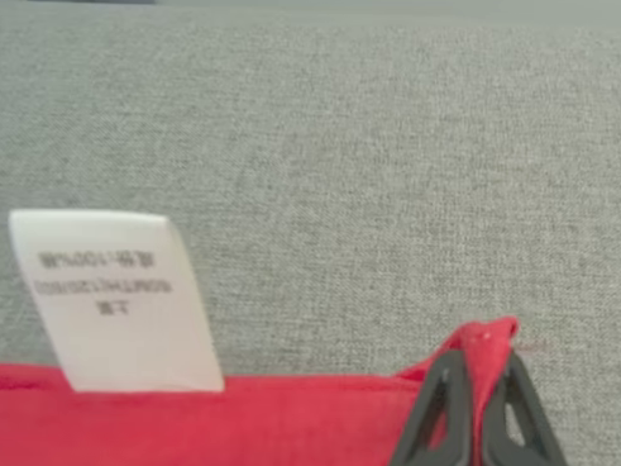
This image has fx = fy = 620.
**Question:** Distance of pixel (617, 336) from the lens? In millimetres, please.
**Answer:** Pixel (617, 336) sits about 138 millimetres away.

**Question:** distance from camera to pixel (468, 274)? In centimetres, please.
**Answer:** Estimated at 15.5 centimetres.

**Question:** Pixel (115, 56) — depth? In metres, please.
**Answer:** 0.240 metres, roughly.

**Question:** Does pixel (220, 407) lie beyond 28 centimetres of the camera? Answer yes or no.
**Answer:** No

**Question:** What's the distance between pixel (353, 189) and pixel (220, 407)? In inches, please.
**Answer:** 3.0 inches

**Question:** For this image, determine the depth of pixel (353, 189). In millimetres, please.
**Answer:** Depth: 181 millimetres.

